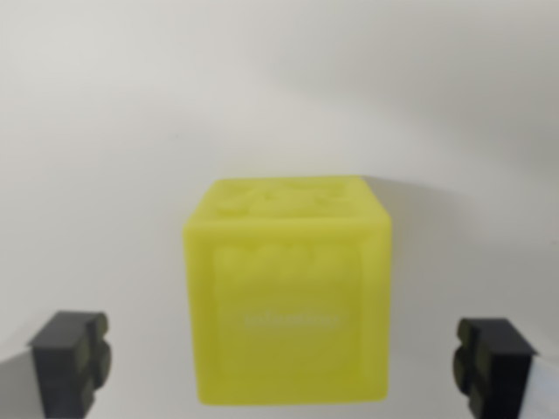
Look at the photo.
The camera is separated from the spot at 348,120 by 156 mm.
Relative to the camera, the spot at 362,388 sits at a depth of 133 mm.
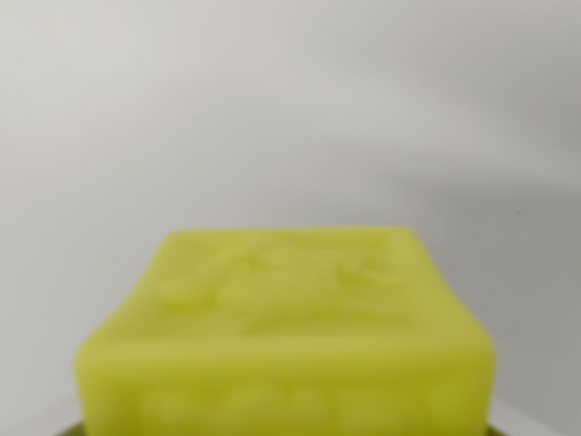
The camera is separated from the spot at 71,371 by 253 mm.
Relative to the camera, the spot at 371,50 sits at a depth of 211 mm.
